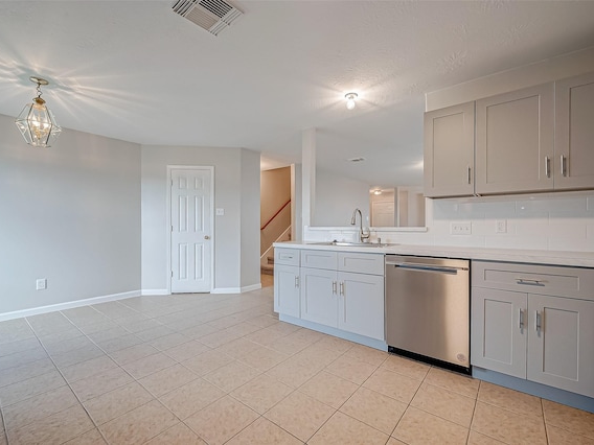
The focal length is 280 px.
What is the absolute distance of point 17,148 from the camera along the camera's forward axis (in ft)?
11.3

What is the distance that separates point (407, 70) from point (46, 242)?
15.3 feet

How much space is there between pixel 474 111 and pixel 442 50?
22.2 inches

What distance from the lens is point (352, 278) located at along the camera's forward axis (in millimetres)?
2665

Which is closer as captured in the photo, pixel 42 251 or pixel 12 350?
pixel 12 350

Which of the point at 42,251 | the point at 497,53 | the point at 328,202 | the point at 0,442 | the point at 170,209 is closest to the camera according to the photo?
the point at 0,442

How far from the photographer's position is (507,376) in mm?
1974

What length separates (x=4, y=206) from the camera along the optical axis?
332 cm

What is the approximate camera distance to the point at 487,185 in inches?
88.3

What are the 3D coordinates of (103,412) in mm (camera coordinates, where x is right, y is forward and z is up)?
(-1190, 1705, -1163)

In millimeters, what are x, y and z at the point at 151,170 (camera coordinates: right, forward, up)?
(-2395, 4569, 851)

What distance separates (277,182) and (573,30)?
6450mm

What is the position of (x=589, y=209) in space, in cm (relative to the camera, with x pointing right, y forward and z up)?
(215, 209, 10)

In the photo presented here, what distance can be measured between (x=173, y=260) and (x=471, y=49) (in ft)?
15.0

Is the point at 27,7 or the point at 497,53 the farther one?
the point at 497,53

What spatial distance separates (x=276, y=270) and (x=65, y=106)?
297 centimetres

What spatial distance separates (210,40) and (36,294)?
12.7 ft

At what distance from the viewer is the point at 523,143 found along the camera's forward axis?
2.11 metres

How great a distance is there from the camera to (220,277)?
4.68m

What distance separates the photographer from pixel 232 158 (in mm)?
4749

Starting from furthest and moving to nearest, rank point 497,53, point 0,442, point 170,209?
point 170,209
point 497,53
point 0,442

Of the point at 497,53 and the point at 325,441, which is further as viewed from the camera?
the point at 497,53

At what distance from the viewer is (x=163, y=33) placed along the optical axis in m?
1.90
